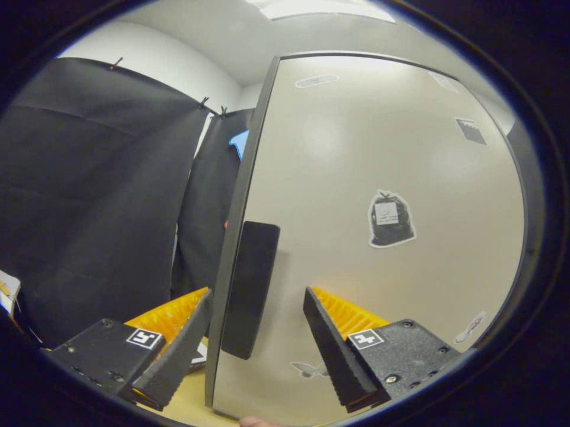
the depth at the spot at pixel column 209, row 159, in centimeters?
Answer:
about 52.0 cm
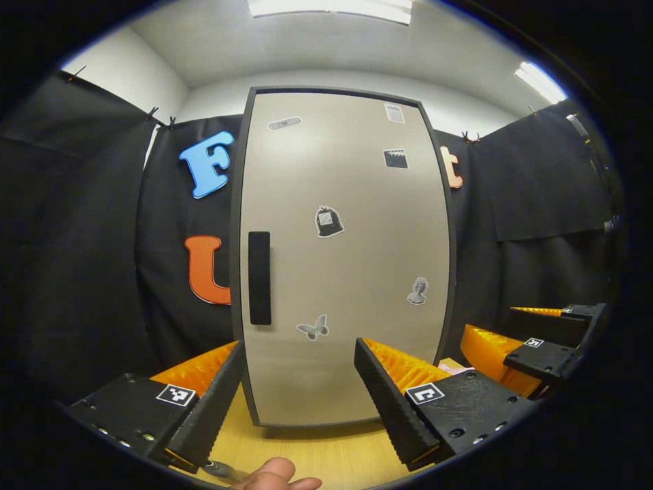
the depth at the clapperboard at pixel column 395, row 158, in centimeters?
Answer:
about 33.4 cm
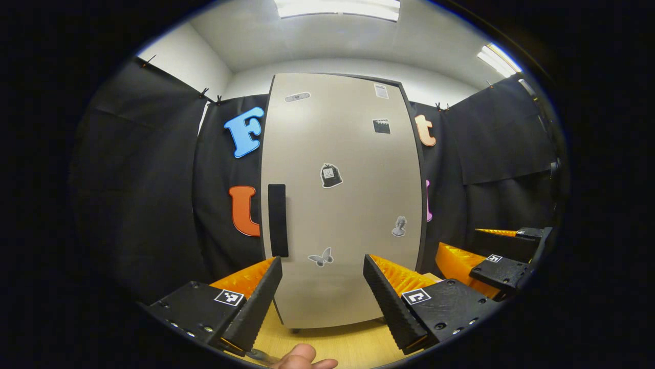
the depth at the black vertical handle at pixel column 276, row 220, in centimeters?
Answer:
about 27.8 cm
